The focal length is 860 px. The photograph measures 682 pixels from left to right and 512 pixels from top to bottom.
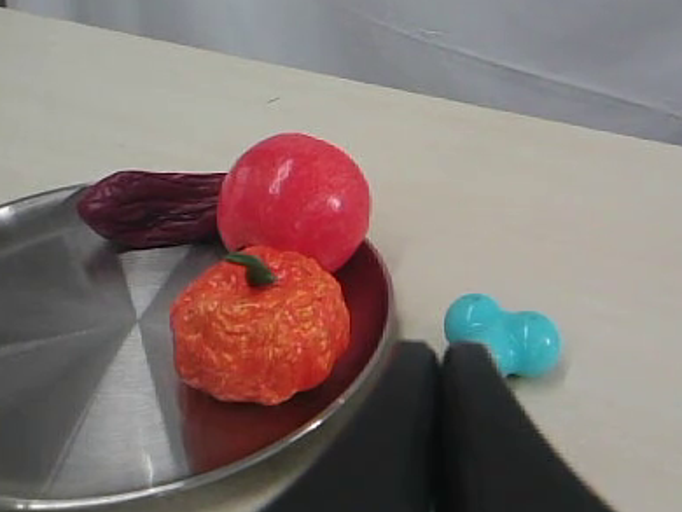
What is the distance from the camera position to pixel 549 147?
0.644 meters

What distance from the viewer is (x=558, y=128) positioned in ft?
2.211

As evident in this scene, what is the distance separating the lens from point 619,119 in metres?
1.013

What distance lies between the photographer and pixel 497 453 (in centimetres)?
8.6

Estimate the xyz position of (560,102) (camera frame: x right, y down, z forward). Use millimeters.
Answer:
(269, -189, 1031)

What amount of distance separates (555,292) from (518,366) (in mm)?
86

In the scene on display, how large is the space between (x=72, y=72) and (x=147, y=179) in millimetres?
281

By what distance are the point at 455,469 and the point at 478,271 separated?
41.9 cm

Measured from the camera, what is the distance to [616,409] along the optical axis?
40.8cm

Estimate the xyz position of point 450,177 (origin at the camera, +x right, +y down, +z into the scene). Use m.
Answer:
(0.077, -0.055, 0.602)

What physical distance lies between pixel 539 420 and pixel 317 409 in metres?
0.103

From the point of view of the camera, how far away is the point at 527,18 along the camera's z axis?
0.996m

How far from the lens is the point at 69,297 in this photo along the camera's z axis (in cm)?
47.7

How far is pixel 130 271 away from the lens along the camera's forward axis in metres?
0.498

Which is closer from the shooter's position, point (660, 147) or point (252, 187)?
point (252, 187)

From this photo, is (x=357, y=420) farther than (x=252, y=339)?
No

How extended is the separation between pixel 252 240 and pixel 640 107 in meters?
0.696

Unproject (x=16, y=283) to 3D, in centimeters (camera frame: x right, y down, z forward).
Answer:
(-17.2, 1.4, 48.5)

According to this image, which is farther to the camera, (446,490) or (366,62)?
(366,62)

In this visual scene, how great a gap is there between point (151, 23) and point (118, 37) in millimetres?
387

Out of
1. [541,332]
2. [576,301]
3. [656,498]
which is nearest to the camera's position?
[656,498]

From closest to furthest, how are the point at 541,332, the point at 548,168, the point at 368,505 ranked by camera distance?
the point at 368,505 → the point at 541,332 → the point at 548,168

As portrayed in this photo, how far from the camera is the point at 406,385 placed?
0.101 metres
